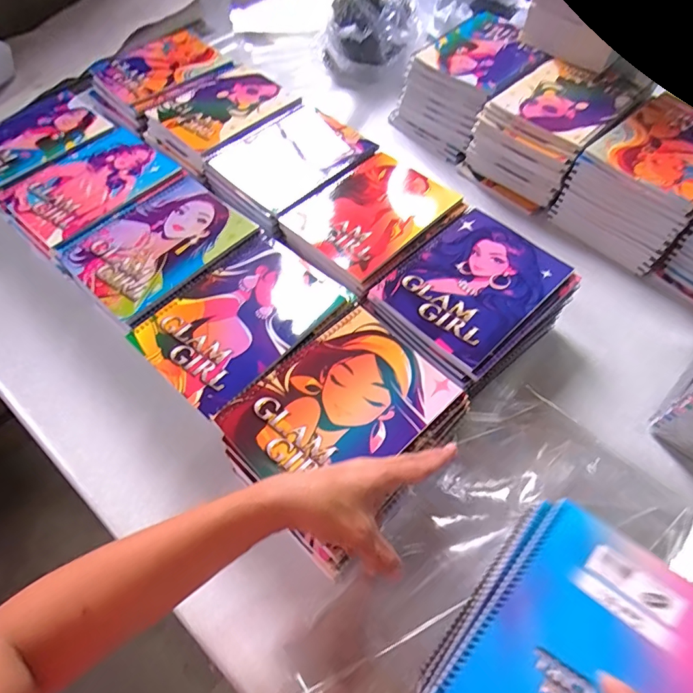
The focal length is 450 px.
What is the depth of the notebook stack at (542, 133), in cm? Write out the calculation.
Edge pixels: (612, 73), (506, 195)
Real size ~ 25.3 cm
Size in the image = sqrt((612 - 506)**2 + (195 - 73)**2) = 162 px
Depth = focal length * real size / size in the image = 450 * 25.3 / 162 = 70.3 cm
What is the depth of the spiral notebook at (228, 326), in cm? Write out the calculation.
Edge pixels: (166, 380), (306, 262)
Real size ~ 20.8 cm
Size in the image = sqrt((306 - 166)**2 + (380 - 262)**2) = 183 px
Depth = focal length * real size / size in the image = 450 * 20.8 / 183 = 51.1 cm
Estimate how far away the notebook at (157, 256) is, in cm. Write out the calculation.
Edge pixels: (90, 292), (220, 200)
Real size ~ 20.1 cm
Size in the image = sqrt((220 - 90)**2 + (292 - 200)**2) = 159 px
Depth = focal length * real size / size in the image = 450 * 20.1 / 159 = 56.9 cm
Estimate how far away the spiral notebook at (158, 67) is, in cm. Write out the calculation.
Edge pixels: (90, 72), (228, 60)
Real size ~ 24.1 cm
Size in the image = sqrt((228 - 90)**2 + (72 - 60)**2) = 139 px
Depth = focal length * real size / size in the image = 450 * 24.1 / 139 = 78.0 cm
